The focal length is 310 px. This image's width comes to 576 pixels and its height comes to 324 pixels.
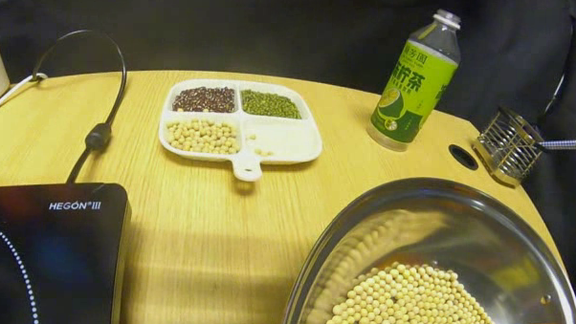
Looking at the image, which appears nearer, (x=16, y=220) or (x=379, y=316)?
(x=16, y=220)

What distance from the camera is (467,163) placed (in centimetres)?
37.8

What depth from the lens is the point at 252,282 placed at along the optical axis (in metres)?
0.179

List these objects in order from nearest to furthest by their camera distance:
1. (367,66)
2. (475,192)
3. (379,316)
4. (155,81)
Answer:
(379,316) < (475,192) < (155,81) < (367,66)

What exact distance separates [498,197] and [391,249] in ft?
0.892

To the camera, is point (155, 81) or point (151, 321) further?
point (155, 81)

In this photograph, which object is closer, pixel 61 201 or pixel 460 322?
pixel 61 201

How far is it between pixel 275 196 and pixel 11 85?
1.456ft

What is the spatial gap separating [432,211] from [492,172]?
0.276m

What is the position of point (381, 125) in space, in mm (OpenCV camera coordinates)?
(107, -51, 338)

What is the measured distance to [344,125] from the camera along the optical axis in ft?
1.167

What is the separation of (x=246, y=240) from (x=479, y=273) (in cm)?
19.6

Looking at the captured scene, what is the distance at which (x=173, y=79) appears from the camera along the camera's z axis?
14.45 inches

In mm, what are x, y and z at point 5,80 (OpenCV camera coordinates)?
(-374, -169, 277)

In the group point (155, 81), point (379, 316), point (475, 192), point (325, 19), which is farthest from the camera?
point (325, 19)

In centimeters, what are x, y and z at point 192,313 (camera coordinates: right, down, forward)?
(-5.5, 10.1, 15.1)

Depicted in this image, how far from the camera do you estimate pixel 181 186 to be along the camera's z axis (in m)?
0.228

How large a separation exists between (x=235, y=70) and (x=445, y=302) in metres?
0.460

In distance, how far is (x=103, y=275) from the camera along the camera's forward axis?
4.52 inches

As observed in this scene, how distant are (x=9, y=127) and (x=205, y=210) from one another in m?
0.273

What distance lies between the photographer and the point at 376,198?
161mm

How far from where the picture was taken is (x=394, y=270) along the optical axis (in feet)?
0.626

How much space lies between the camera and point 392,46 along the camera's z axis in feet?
1.686
